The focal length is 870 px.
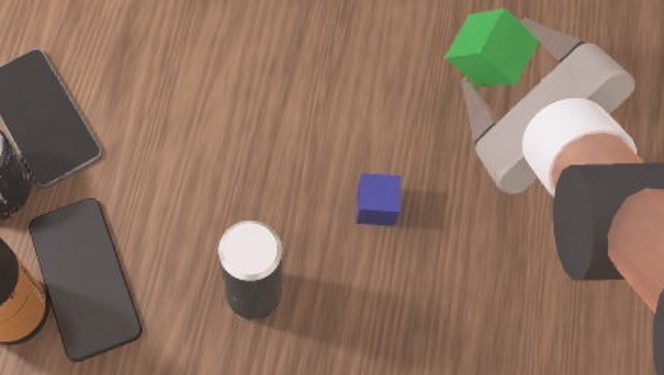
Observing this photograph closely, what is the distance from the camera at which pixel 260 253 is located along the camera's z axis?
0.717m

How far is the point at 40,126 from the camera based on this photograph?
889 mm

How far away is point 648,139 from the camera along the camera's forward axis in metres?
0.934

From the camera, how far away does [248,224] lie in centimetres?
72.6

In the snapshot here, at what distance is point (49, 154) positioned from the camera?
877 mm

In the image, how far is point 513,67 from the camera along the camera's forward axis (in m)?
0.829

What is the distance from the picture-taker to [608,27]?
0.987m

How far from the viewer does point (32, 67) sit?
917 mm
